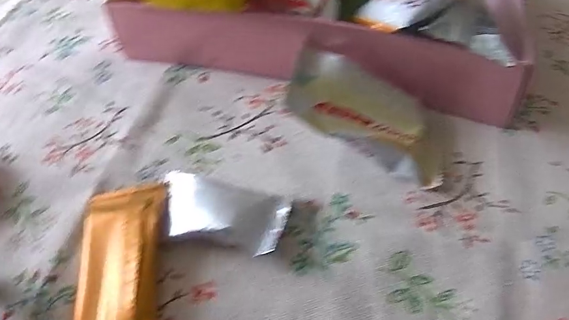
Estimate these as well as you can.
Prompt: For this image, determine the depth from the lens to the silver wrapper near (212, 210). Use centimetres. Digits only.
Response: 21.6

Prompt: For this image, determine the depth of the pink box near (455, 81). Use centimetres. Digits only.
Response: 22.3

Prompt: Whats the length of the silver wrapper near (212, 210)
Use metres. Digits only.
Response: 0.055

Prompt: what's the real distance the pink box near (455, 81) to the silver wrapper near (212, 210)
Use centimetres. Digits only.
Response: 14.4

